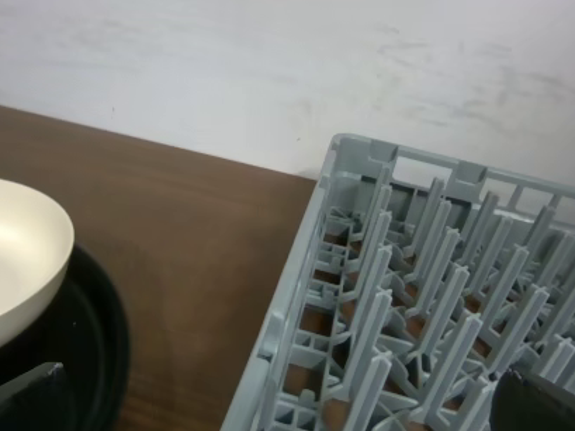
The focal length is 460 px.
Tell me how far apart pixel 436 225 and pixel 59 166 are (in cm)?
42.9

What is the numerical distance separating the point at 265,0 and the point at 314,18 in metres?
0.06

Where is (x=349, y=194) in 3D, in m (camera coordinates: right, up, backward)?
(0.070, 0.024, -0.521)

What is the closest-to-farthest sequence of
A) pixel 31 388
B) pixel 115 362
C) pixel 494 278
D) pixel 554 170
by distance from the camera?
pixel 31 388
pixel 115 362
pixel 494 278
pixel 554 170

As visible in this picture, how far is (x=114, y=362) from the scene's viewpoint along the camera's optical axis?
289 mm

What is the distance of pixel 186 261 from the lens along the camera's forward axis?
0.42 m

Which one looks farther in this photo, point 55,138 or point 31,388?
point 55,138

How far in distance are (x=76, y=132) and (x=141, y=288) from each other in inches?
14.13

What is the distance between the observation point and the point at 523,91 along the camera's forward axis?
538 mm

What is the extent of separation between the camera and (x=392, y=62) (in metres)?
0.55

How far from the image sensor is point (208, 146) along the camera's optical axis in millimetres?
642

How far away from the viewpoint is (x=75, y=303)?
1.097ft

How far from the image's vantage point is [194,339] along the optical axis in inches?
13.22

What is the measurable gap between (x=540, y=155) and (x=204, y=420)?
1.666ft

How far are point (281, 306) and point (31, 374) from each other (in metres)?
0.14

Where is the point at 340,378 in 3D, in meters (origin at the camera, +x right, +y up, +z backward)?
(0.036, -0.111, -0.309)

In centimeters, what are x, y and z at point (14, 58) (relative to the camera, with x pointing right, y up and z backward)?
(-38.1, 22.0, -63.1)

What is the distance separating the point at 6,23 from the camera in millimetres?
608

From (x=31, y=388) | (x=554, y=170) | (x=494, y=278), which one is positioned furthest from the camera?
(x=554, y=170)

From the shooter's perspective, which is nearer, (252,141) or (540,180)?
(540,180)

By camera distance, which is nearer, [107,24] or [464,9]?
[464,9]

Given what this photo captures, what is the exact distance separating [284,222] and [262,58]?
0.21 metres

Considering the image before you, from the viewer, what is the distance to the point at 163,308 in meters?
0.36
